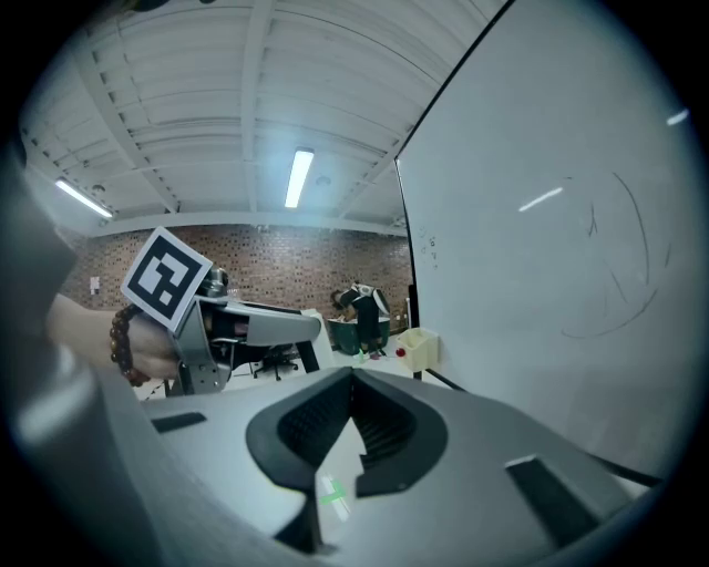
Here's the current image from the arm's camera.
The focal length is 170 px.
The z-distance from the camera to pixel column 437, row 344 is 1.6ft.
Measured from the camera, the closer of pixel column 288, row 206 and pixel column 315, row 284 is pixel column 288, row 206.
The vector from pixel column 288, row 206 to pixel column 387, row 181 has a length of 5.4ft.
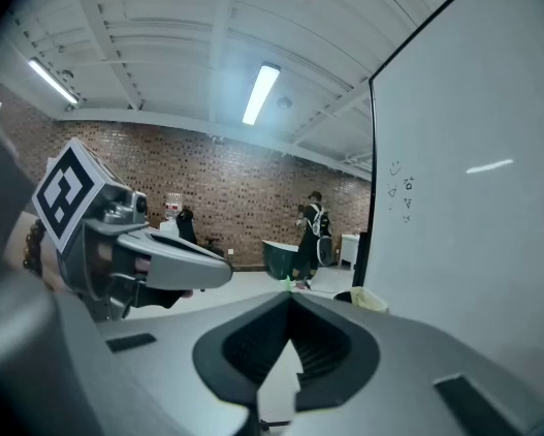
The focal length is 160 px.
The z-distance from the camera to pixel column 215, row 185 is 9.1ft.
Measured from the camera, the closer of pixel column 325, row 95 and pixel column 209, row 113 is pixel column 325, row 95.
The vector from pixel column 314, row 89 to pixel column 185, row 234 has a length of 9.3ft.
